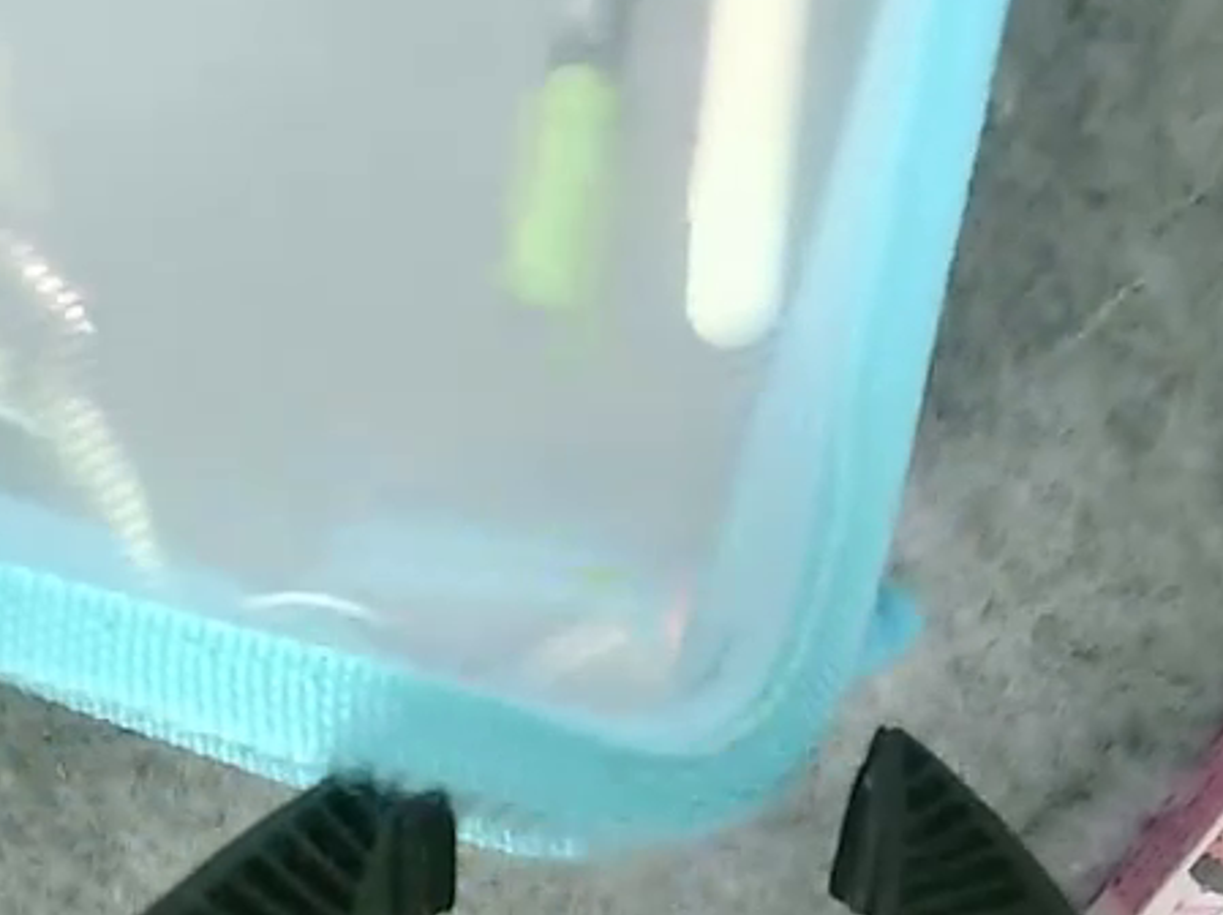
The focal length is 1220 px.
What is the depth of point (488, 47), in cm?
20.5
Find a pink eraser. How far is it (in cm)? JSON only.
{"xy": [1221, 837], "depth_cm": 23.8}
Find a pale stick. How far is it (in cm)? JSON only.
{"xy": [744, 132], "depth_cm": 20.2}
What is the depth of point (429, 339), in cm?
20.0
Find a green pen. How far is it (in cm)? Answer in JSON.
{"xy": [557, 183], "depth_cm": 20.0}
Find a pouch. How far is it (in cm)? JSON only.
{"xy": [303, 325], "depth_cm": 20.1}
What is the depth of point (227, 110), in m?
0.202
